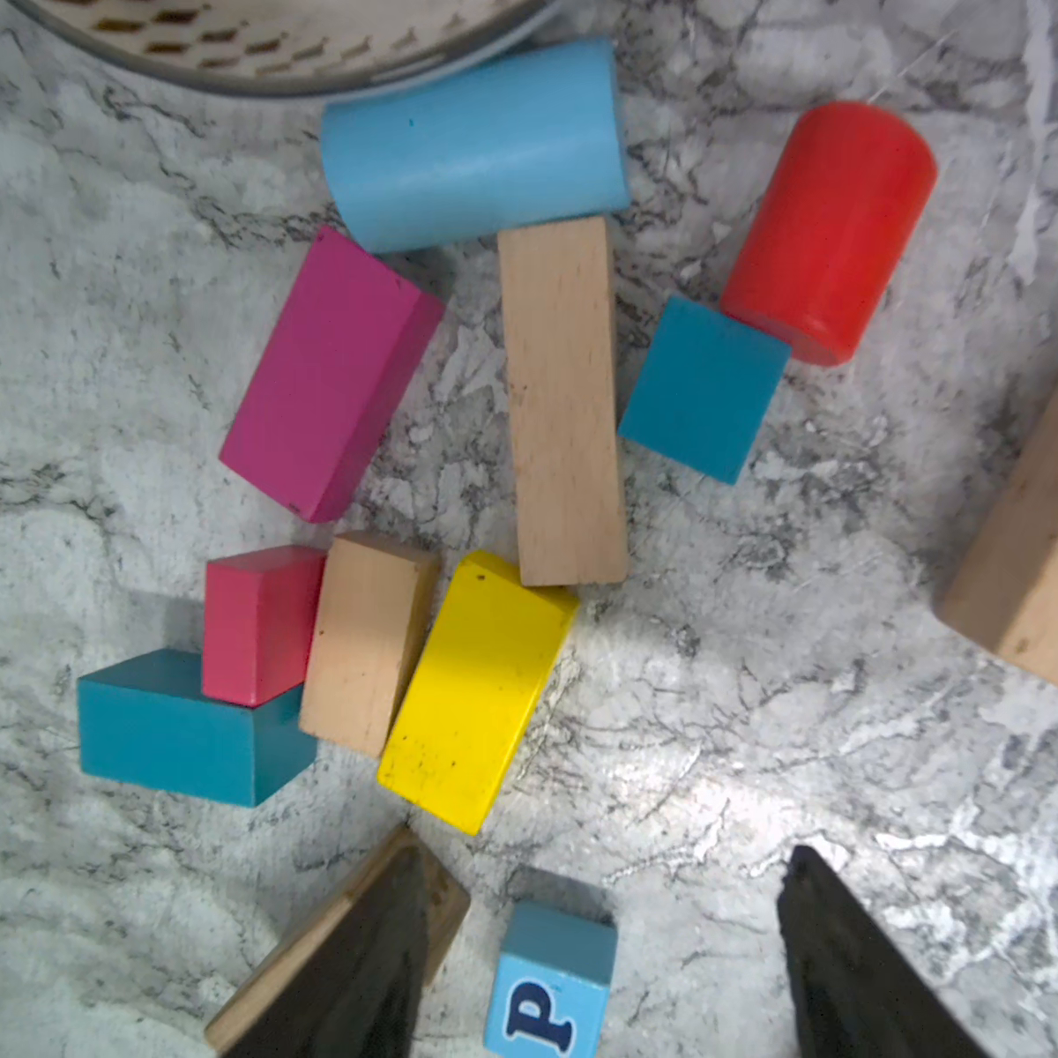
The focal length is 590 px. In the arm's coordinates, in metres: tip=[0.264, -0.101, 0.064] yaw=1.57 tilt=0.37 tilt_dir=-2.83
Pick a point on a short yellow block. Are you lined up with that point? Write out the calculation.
Short yellow block: pixel (474, 690)
Going straight down, the gripper lands at: (620, 719)
Error right in the image ≈ -0.034 m
Error up in the image ≈ 0.011 m
Image right, in the arm's axes = (cos(yaw), sin(yaw)) = (cos(1.57), sin(1.57)) = (0.001, 1.000)
Image up, in the arm's axes = (-sin(yaw), cos(yaw)) = (-1.000, 0.001)
Move = error right * image right + error up * image up = -0.034 * (0.001, 1.000) + 0.011 * (-1.000, 0.001) = (-0.011, -0.034) m
Target = tip + move = (0.264, -0.101) + (-0.011, -0.034) = (0.253, -0.135) m
Length of the move = sqrt((-0.011)^2 + (-0.034)^2) = 0.036 m
Lined up (within 0.02 m)? 0.036 >= 0.02, so no
